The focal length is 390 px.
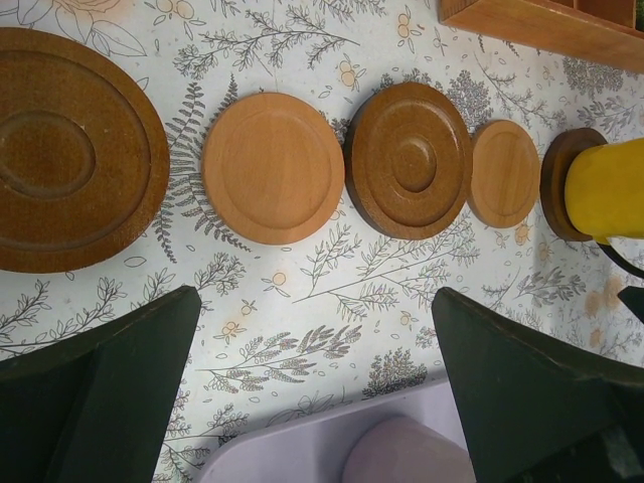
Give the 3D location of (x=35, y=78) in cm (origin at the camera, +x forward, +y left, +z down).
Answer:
(17.5, 13.1, -7.6)

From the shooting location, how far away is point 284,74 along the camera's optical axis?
0.238m

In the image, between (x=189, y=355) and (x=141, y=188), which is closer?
(x=141, y=188)

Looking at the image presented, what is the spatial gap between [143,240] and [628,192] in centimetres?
35.7

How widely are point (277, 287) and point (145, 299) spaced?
0.249 feet

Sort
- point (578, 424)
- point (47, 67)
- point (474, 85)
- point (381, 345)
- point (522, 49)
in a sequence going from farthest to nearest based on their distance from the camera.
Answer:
point (522, 49), point (474, 85), point (381, 345), point (47, 67), point (578, 424)

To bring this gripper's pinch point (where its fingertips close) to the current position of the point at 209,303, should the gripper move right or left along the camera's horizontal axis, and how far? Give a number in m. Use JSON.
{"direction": "left", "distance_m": 0.063}

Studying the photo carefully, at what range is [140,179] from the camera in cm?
19.7

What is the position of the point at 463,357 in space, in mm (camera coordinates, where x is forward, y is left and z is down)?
(121, -43, 34)

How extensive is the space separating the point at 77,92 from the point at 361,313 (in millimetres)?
209

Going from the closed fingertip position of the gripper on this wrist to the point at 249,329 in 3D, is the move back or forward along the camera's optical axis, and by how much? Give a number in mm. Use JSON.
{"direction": "forward", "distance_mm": 90}

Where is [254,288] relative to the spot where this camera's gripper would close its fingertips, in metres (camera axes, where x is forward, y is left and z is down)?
(0.090, 0.039, 0.007)

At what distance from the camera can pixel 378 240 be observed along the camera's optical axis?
27.9 cm

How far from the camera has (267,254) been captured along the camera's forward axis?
0.791ft

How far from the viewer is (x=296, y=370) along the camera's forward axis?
25.6cm

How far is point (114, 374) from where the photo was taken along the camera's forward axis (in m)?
0.090

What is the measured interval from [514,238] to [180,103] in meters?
0.291

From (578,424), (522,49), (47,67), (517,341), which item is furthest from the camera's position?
(522,49)

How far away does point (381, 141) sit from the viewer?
0.262 meters

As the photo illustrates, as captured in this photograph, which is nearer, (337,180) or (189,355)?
(189,355)

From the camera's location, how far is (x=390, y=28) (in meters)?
0.272

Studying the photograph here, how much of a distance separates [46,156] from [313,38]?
16.5 centimetres

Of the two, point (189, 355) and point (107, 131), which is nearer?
point (107, 131)

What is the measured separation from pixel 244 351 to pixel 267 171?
0.360 feet

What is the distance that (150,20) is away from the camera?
0.202 meters

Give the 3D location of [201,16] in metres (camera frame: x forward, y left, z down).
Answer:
(0.214, 0.068, -0.127)

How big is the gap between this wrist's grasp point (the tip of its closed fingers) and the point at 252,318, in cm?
10.2
